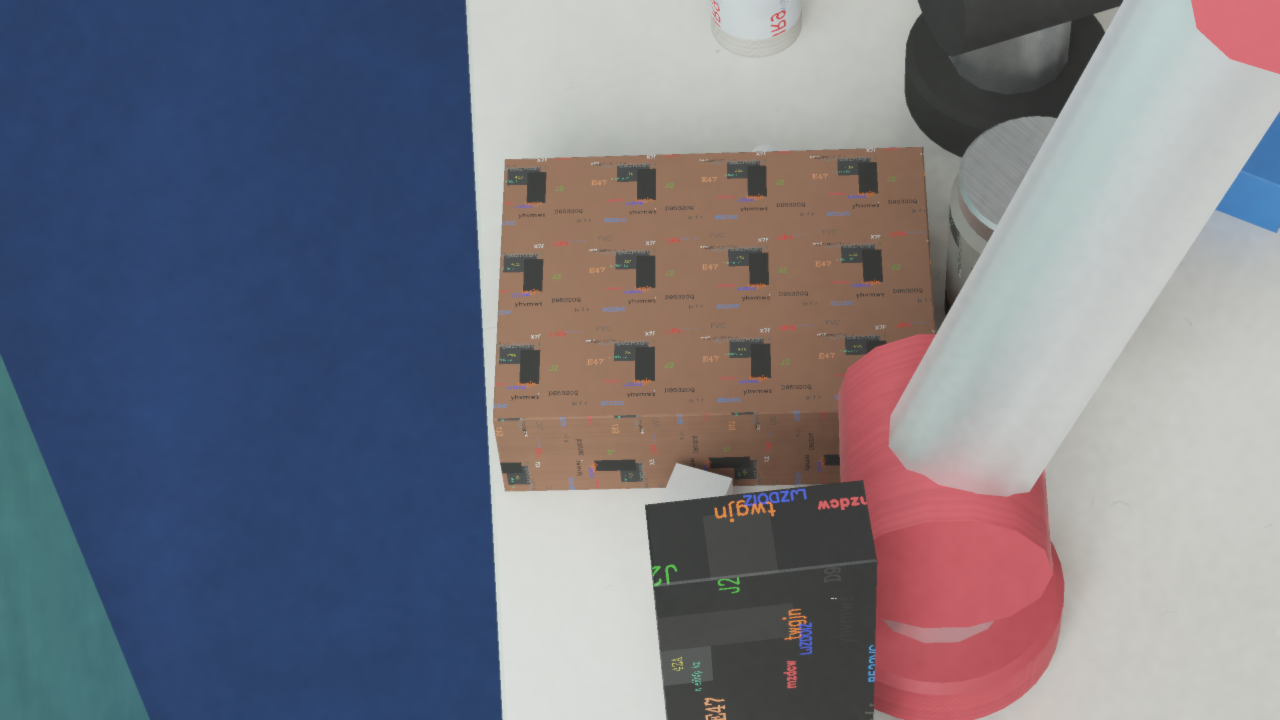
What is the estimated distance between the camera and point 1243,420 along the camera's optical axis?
136.8 cm

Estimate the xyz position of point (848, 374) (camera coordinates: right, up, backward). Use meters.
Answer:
(0.091, -0.006, -1.232)

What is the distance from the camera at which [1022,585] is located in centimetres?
119.7

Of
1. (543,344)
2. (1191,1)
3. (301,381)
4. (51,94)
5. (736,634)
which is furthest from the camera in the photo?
(51,94)

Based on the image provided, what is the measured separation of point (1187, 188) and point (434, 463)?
1.570m

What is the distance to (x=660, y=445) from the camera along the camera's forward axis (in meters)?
1.333

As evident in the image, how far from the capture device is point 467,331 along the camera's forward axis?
102.49 inches

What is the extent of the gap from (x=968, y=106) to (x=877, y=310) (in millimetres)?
160

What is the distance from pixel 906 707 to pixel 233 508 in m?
1.325

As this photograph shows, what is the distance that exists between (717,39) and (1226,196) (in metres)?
0.287

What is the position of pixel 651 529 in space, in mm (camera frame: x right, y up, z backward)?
(5, -67, -1114)

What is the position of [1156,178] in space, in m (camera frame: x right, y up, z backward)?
(0.183, 0.064, -0.999)

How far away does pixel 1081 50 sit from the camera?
1.465m

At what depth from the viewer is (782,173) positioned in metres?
1.394

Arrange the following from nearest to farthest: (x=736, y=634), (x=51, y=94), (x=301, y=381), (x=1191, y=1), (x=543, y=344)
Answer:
(x=1191, y=1)
(x=736, y=634)
(x=543, y=344)
(x=301, y=381)
(x=51, y=94)

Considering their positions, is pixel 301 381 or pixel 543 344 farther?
pixel 301 381

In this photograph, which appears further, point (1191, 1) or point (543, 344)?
point (543, 344)

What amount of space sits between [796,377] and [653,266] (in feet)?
0.313

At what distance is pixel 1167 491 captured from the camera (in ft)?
4.418

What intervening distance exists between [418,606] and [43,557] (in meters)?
0.533

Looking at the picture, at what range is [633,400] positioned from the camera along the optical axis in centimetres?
131.9

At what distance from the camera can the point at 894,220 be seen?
1.372 metres

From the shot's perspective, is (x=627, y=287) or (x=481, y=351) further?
(x=481, y=351)
